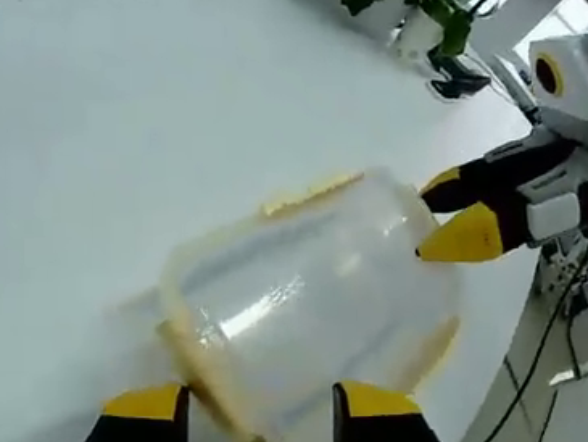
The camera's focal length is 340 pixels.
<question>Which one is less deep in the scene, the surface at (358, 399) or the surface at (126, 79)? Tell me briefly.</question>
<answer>Looks like the surface at (358, 399).</answer>
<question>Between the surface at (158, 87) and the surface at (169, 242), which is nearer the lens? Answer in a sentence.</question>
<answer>The surface at (169, 242) is closer.</answer>
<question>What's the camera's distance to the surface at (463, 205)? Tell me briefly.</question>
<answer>About 23.3 cm.</answer>
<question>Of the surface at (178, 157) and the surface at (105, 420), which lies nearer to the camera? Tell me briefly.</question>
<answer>Should be the surface at (105, 420).</answer>
